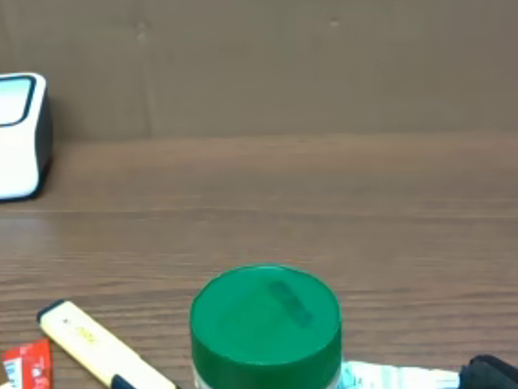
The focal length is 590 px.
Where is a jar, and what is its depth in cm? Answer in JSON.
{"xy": [263, 315], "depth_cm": 25.1}
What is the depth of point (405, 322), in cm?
35.6
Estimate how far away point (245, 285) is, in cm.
27.0
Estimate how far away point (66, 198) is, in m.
0.547
